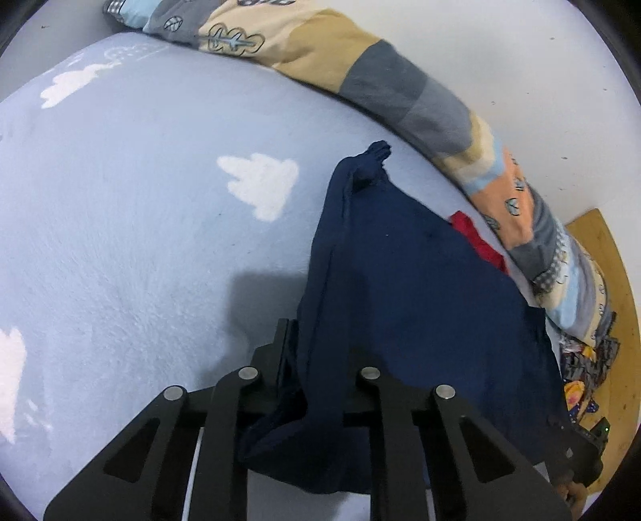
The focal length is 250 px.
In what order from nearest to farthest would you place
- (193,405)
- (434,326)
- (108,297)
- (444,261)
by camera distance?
(193,405)
(108,297)
(434,326)
(444,261)

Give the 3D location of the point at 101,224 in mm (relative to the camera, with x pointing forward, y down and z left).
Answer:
(134, -28, 156)

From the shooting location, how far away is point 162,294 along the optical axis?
139 millimetres

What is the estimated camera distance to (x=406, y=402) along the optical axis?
0.064 meters

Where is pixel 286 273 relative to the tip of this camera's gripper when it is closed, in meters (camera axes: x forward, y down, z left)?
(0.053, -0.026, 0.018)

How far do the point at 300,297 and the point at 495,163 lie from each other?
414mm

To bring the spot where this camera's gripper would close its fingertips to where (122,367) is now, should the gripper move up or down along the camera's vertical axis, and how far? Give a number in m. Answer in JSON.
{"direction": "down", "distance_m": 0.030}

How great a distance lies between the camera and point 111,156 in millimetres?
155

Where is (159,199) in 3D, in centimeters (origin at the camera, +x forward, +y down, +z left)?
(16.3, -4.8, 11.8)

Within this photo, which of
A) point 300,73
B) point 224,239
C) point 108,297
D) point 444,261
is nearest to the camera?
point 108,297

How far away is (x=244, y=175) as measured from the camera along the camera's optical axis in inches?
8.14

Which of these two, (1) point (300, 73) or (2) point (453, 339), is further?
(1) point (300, 73)

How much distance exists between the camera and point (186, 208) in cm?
17.1

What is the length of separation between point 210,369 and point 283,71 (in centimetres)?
41.4

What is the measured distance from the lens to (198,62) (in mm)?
260

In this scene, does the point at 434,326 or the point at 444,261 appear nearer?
the point at 434,326

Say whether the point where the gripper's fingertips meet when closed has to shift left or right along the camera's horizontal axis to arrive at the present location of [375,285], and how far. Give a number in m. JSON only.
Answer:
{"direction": "right", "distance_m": 0.054}

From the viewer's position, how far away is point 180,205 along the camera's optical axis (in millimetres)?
169

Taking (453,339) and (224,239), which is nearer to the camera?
(224,239)

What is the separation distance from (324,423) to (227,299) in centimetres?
11.1

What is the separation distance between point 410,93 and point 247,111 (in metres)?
0.242

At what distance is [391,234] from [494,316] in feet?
0.642

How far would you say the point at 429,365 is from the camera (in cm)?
18.4

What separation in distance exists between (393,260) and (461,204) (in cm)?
26.8

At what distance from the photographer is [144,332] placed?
0.124 m

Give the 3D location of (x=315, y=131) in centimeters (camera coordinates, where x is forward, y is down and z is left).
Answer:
(27.9, -16.2, -0.6)

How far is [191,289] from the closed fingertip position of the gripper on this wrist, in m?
0.082
